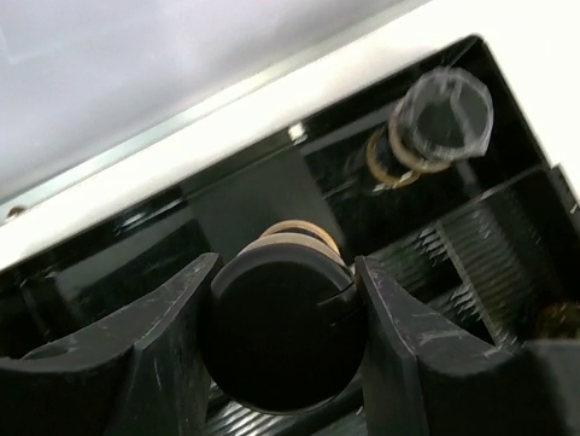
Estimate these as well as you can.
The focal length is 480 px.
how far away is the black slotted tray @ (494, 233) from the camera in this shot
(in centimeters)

30.4

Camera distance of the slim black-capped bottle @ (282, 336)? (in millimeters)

112

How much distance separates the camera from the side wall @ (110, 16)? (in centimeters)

21.1

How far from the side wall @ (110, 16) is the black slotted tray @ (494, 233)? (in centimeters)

25.3

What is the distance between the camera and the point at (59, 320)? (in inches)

11.8

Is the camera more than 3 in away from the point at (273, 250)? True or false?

True

